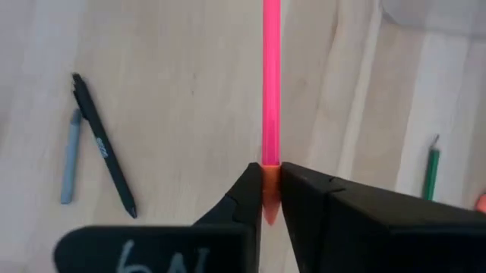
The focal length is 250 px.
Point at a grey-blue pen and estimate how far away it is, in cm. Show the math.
Pixel: (73, 140)
Edges: (66, 203), (76, 109)
Apparent size = √((76 − 66)² + (203 − 109)²) = 95 px
Actual size ≈ 8.7 cm
Distance from the camera = focal length × actual size / apparent size = 250 × 8.7 / 95 = 22.9 cm
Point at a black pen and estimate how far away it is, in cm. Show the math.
Pixel: (81, 93)
Edges: (73, 74), (133, 218)
Apparent size = √((133 − 73)² + (218 − 74)²) = 156 px
Actual size ≈ 14.4 cm
Distance from the camera = focal length × actual size / apparent size = 250 × 14.4 / 156 = 23.1 cm
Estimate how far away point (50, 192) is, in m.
0.228
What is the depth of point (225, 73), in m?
0.238
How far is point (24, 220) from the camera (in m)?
0.226
